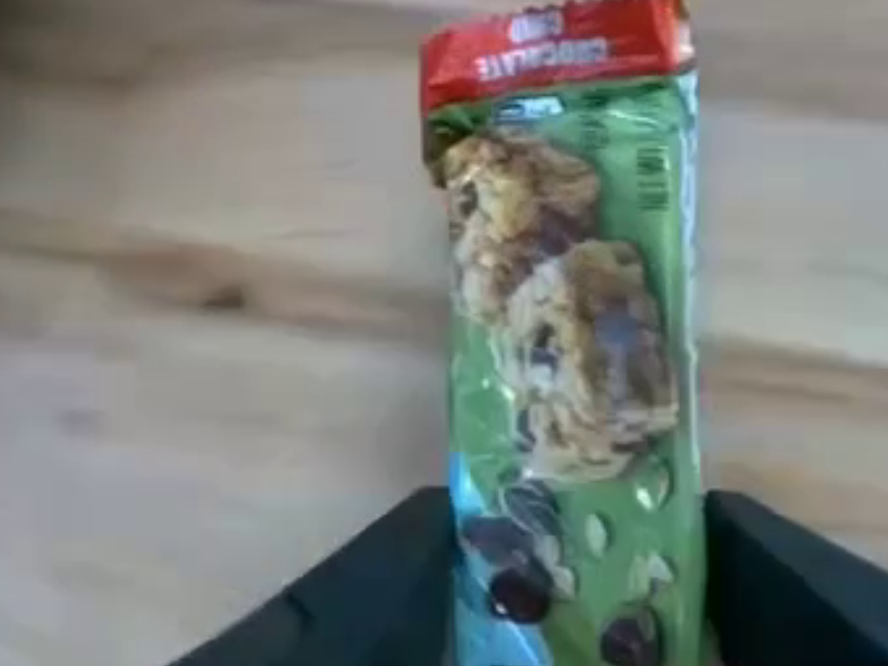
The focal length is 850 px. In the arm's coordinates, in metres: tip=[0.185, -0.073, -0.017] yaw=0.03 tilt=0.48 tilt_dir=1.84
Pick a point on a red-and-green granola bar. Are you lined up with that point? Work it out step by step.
Red-and-green granola bar: pixel (565, 301)
Going straight down, the gripper lands at: (596, 535)
Gap right in the picture ≈ -0.002 m
Gap up in the picture ≈ 0.026 m
Picture right, in the arm's axes = (cos(yaw), sin(yaw)) = (cos(0.03), sin(0.03)) = (1.000, 0.030)
Picture up, in the arm's axes = (-sin(yaw), cos(yaw)) = (-0.030, 1.000)
Move = gap right × picture right + gap up × picture up = -0.002 × (1.000, 0.030) + 0.026 × (-0.030, 1.000) = (-0.003, 0.026) m
New position = tip + move = (0.185, -0.073) + (-0.003, 0.026) = (0.182, -0.047) m
Length of the move = √((-0.003)² + 0.026²) = 0.026 m
Lined up (within 0.02 m)? 0.026 ≥ 0.02, so no
